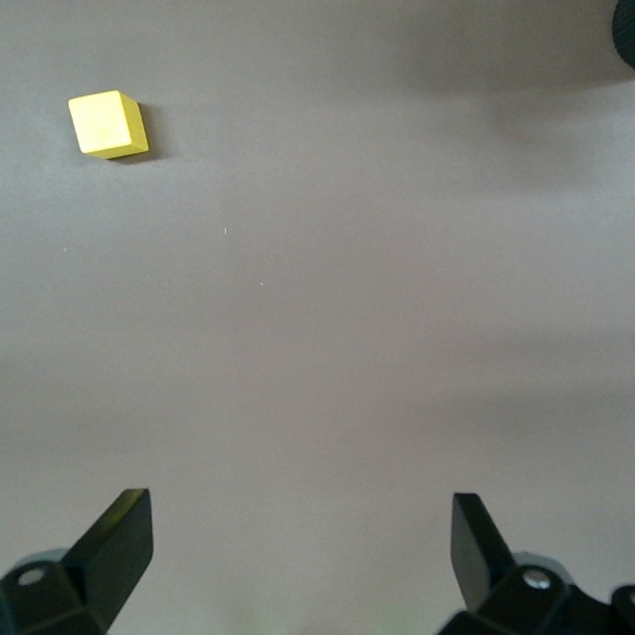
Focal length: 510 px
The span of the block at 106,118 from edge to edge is 6 centimeters.
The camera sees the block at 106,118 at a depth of 47 centimeters.
